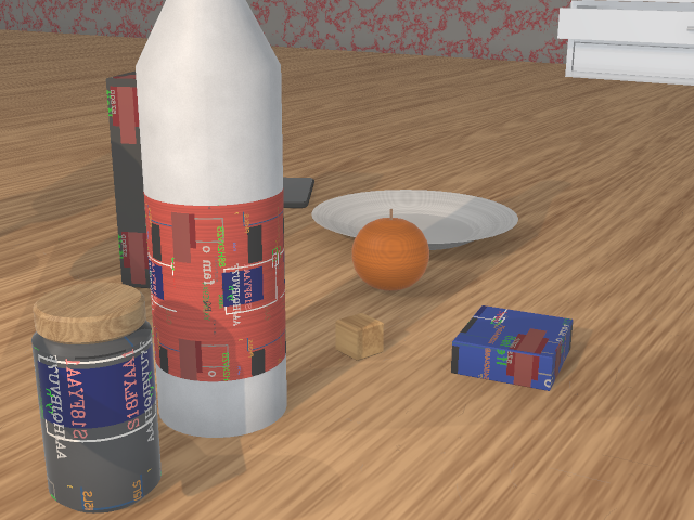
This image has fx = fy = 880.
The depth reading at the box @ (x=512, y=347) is 647 mm.
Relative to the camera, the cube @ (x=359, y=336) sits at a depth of 680 mm.
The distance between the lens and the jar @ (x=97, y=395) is 465 mm.
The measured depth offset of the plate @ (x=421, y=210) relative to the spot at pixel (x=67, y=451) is 618 mm.
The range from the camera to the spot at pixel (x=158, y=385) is 589 mm.
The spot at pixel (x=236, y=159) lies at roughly 521 mm from the camera.
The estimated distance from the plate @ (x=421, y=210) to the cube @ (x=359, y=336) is 438 mm.
